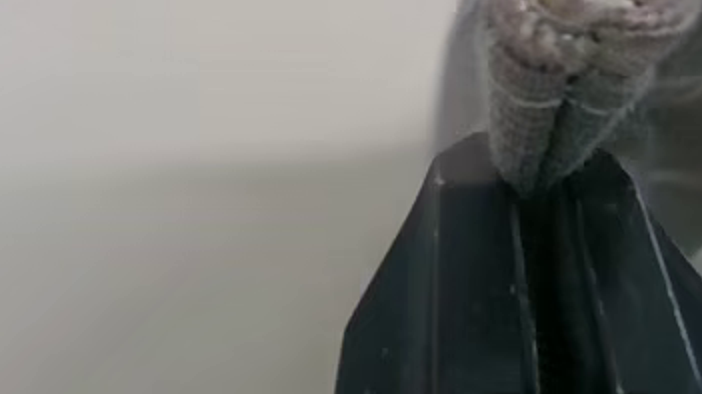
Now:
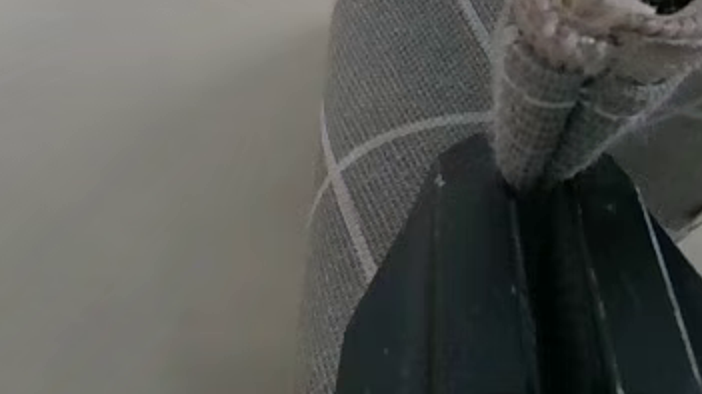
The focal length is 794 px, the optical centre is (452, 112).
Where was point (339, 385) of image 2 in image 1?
on the gripper
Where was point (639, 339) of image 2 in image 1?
on the gripper
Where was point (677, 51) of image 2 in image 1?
on the gripper
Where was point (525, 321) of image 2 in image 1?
on the gripper
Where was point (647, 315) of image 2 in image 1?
on the gripper
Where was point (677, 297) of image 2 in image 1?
on the gripper
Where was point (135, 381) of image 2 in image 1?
out of view
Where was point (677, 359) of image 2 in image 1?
on the gripper
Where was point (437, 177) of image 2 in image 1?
on the gripper
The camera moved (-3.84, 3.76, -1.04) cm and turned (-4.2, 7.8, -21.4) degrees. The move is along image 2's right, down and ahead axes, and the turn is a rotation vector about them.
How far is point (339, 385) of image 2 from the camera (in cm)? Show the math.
Same point in image 1: it moves with the camera, so can't triangulate
Depth by eye ≈ 6.1 cm
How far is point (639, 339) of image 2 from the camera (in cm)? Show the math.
Same point in image 1: it moves with the camera, so can't triangulate
Depth by eye ≈ 6.0 cm
